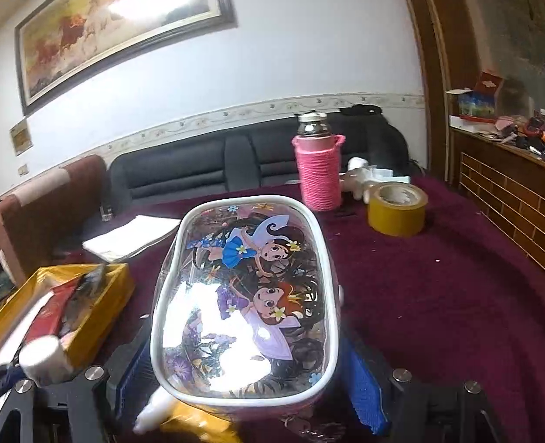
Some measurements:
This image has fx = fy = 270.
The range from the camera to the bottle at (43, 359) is 9.5 centimeters.
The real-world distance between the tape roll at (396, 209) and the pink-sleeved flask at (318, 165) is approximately 16.2 centimeters.
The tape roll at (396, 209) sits 38.9 centimeters from the camera.
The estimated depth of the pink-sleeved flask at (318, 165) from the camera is 47.6 centimeters.
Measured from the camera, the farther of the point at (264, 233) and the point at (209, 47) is the point at (209, 47).
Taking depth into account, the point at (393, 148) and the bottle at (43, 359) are 164.5 centimeters apart.
